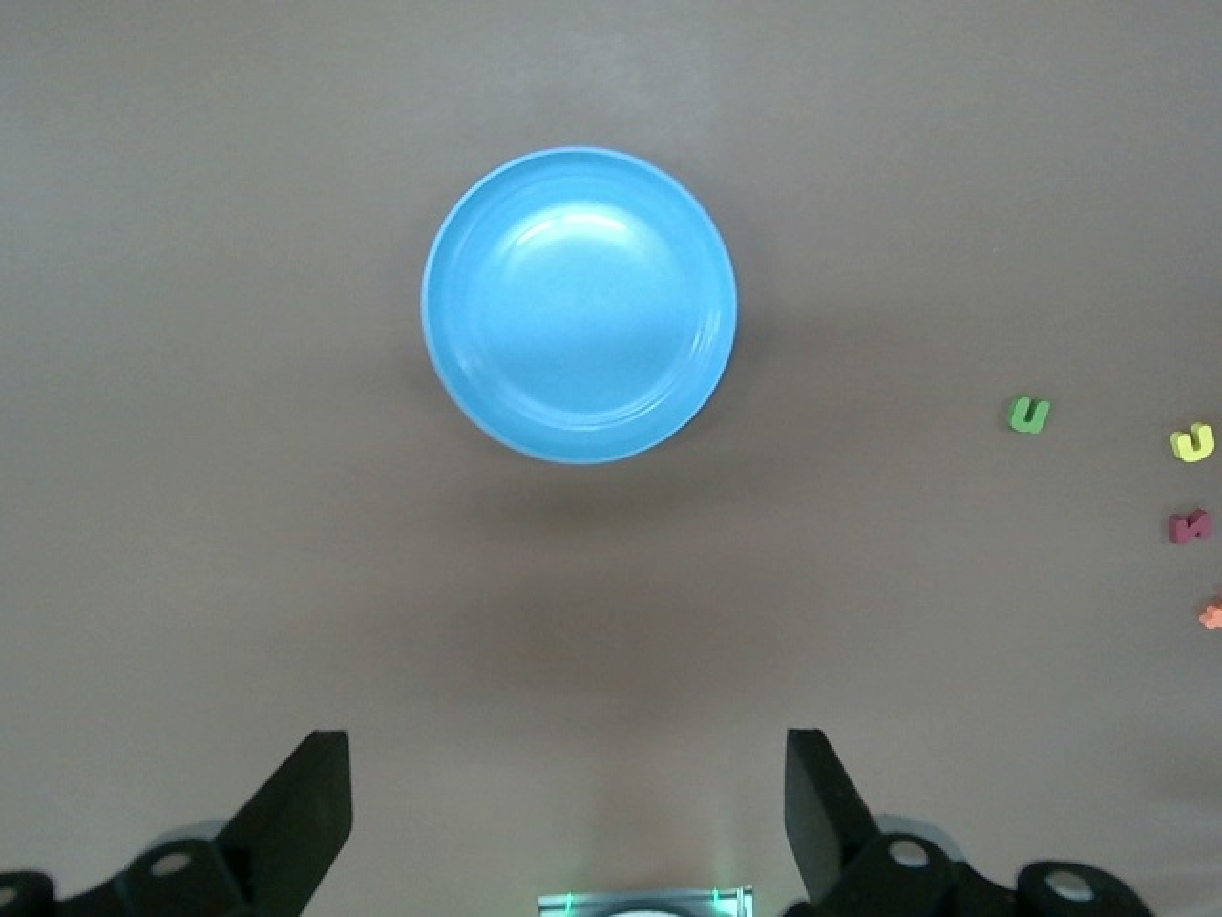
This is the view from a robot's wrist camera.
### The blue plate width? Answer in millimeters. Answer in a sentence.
For the blue plate, the width is 198 millimeters.

